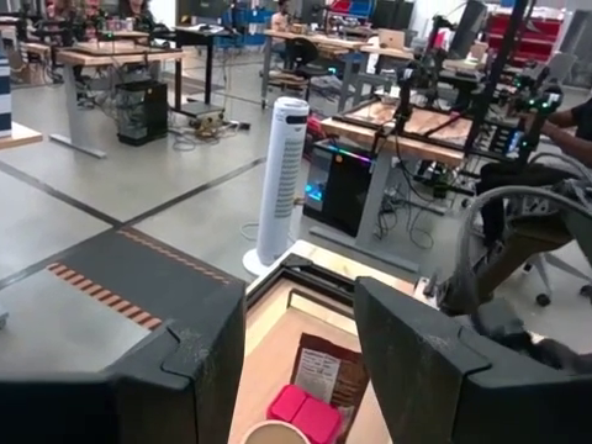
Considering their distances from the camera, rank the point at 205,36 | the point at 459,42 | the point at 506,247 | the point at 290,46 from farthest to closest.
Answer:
the point at 290,46
the point at 205,36
the point at 459,42
the point at 506,247

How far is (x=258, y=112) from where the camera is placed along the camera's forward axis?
510.0 cm

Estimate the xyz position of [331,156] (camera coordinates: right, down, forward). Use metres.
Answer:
(0.223, -0.431, 2.642)

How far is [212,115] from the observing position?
4315 millimetres

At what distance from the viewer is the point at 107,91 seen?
3.765m

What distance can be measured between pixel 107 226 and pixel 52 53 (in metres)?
1.627

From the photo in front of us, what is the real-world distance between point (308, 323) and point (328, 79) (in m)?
4.737

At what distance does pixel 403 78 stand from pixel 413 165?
773 millimetres

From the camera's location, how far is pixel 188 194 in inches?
118.02

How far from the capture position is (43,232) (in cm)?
227.0

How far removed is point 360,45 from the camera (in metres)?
4.654

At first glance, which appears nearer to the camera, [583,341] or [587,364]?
[587,364]

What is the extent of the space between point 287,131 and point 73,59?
2.085 metres

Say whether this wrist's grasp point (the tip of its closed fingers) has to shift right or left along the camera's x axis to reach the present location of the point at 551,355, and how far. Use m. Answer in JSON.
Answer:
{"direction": "right", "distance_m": 0.203}

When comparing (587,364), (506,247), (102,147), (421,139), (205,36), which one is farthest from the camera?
(205,36)

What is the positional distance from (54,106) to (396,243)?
4030mm

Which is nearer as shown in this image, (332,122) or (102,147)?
(332,122)

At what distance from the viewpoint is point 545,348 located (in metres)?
0.335

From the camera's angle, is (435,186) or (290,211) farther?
(435,186)

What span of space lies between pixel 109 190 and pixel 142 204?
0.335 metres

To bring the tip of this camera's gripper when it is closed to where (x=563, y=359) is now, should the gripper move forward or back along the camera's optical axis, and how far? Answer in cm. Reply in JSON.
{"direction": "forward", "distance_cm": 22.5}

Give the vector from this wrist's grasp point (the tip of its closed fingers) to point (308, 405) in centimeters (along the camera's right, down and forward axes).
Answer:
(1.0, 15.6, 27.3)

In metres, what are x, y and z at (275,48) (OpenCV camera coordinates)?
(-0.276, -2.267, 5.224)

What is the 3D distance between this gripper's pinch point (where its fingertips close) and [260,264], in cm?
223.9

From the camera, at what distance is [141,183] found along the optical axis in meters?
3.048

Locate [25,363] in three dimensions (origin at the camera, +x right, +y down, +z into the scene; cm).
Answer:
(-106.9, 55.8, 148.0)

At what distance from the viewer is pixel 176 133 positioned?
4.157m
